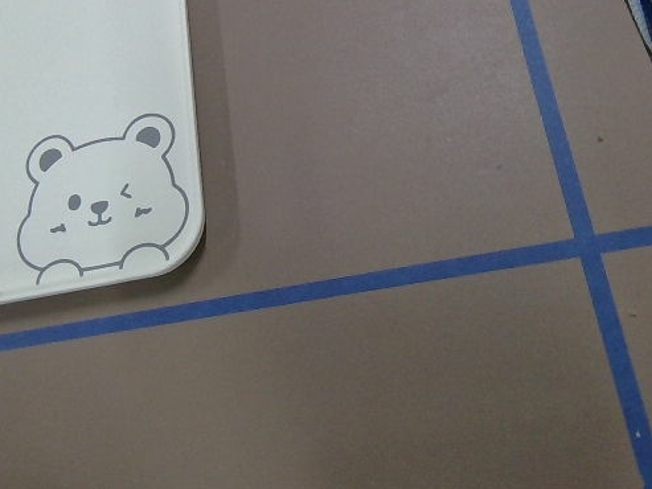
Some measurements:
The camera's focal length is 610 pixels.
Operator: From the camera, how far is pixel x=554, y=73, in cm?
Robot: Approximately 34.9 cm.
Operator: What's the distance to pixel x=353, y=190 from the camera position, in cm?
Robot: Approximately 35.2 cm.
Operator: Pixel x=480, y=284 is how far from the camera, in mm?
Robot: Approximately 327 mm.
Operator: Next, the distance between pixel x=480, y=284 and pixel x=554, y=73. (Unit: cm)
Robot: Approximately 12.9 cm.
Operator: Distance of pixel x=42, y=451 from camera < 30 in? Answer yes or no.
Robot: Yes.
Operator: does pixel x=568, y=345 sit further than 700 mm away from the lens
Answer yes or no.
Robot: No.
